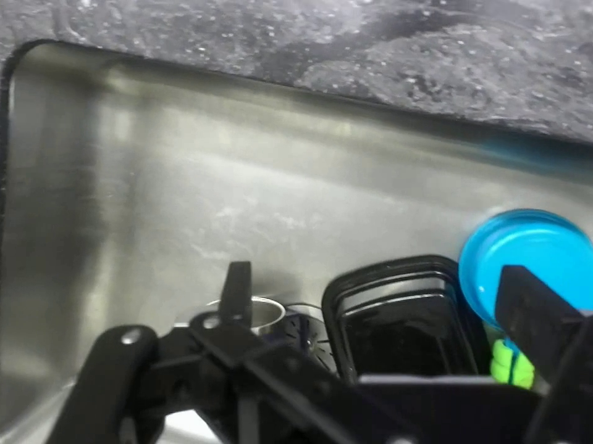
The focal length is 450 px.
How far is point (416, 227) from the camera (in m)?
0.425
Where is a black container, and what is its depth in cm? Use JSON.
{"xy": [404, 324], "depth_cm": 41.6}
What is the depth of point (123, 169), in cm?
45.7
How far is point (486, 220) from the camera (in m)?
0.410
